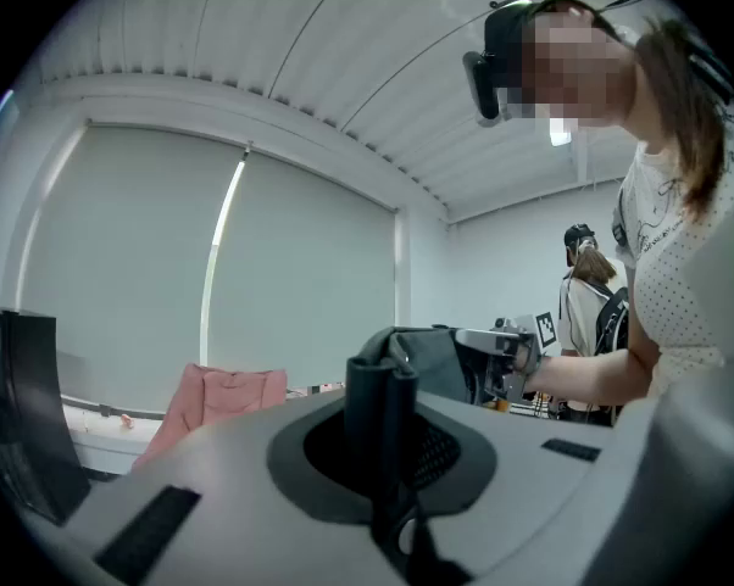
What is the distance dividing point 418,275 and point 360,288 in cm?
69.3

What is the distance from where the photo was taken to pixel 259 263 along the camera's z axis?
1226mm

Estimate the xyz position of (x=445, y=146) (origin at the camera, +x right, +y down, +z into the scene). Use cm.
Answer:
(75.7, -144.2, 144.4)

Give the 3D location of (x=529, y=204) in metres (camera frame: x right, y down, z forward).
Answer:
(1.990, -1.113, 1.682)

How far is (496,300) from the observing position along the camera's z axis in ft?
6.402

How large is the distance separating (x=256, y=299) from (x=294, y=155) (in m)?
1.248

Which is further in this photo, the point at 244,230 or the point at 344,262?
the point at 344,262

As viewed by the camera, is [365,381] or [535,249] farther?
[535,249]

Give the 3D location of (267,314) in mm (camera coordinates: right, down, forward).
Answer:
(-719, 157, 1241)

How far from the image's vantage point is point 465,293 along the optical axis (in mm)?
2272

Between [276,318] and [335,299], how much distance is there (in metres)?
0.531

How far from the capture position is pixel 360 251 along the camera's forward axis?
180.3 cm

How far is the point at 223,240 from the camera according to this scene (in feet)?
3.526

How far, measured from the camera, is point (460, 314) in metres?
2.288

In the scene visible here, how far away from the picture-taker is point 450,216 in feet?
8.028

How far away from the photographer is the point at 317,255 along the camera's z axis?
1.520m

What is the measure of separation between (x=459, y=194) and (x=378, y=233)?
4.171 feet

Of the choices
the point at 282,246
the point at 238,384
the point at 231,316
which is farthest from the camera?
the point at 282,246

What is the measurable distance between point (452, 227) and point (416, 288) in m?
1.319

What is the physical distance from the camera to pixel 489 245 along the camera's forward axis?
2086mm

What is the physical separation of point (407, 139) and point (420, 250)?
1.173 meters

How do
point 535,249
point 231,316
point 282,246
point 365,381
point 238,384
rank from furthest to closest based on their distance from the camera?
point 535,249 → point 282,246 → point 231,316 → point 238,384 → point 365,381
